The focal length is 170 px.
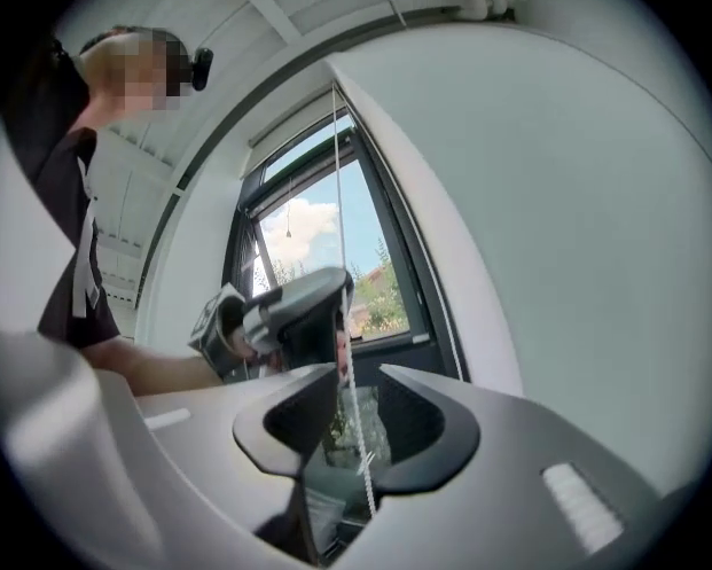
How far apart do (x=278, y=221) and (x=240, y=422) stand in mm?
945

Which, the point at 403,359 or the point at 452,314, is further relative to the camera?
the point at 403,359

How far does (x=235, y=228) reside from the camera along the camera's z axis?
0.738m

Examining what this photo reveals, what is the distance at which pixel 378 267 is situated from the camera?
620mm

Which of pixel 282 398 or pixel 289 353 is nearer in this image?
pixel 282 398

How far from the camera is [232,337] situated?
134 millimetres

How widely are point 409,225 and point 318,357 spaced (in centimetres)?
30.3

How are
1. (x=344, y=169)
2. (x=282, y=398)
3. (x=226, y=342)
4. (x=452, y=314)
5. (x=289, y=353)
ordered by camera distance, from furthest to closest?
1. (x=344, y=169)
2. (x=452, y=314)
3. (x=289, y=353)
4. (x=226, y=342)
5. (x=282, y=398)

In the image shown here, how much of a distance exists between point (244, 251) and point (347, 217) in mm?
520

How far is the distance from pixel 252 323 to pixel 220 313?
0.118ft

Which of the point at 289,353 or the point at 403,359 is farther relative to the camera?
the point at 403,359

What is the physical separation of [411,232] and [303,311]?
0.921 feet

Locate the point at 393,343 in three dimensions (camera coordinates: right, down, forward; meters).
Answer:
(0.077, 0.120, 0.340)

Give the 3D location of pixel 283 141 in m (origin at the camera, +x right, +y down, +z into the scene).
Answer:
(-0.395, -0.772, 0.742)

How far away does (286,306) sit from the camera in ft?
0.457

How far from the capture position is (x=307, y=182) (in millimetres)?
710

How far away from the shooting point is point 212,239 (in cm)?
62.7

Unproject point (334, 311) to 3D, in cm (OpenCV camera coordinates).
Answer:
(-2.0, 2.4, 15.7)

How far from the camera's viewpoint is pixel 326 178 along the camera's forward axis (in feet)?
2.405

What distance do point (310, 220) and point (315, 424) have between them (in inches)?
31.40

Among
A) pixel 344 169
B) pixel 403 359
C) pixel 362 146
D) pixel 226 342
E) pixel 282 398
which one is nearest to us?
pixel 282 398

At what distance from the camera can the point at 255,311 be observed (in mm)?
139

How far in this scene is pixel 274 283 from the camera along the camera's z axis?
821 mm
